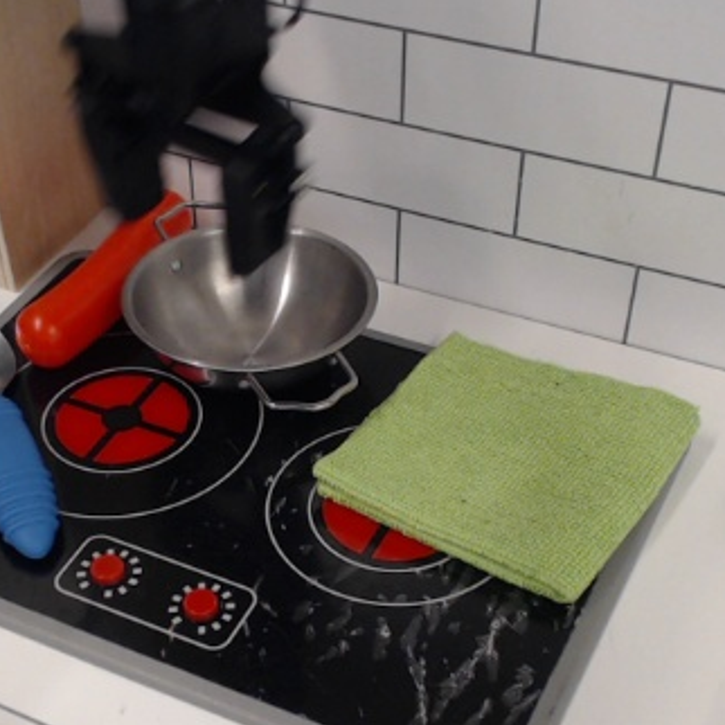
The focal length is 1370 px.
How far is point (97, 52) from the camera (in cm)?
47.3
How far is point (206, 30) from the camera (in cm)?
44.0
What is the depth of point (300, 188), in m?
0.46
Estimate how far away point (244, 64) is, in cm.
46.5
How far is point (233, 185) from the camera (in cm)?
45.9
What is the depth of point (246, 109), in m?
0.45
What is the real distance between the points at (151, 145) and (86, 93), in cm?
3.7
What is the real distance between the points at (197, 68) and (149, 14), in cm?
2.3
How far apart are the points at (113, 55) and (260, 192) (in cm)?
7.2
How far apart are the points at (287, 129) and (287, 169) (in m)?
0.02
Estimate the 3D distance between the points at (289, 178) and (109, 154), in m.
0.08
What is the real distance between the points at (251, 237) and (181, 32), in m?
0.07
